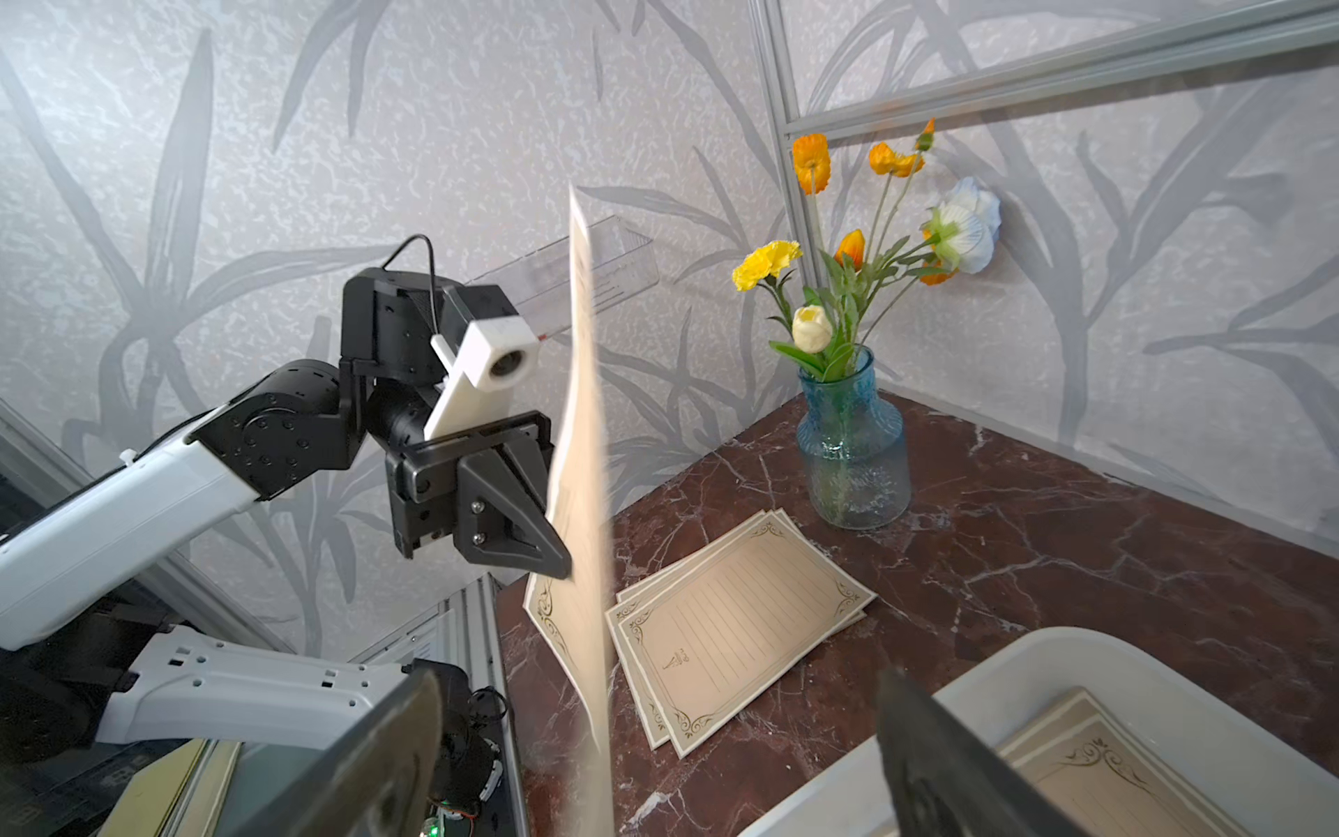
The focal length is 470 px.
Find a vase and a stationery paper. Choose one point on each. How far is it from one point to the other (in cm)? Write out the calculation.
Vase: at (853, 440), depth ≈ 53.6 cm
Stationery paper: at (722, 632), depth ≈ 54.5 cm
Gap across the image ≈ 25.4 cm
Depth gap = 54.5 - 53.6 = 0.9 cm
Straight-line distance = √(gap across the image² + depth gap²) = √(25.4² + 0.9²) = 25.4 cm
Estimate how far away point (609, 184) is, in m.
0.673
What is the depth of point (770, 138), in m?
0.744
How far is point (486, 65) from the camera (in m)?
0.572
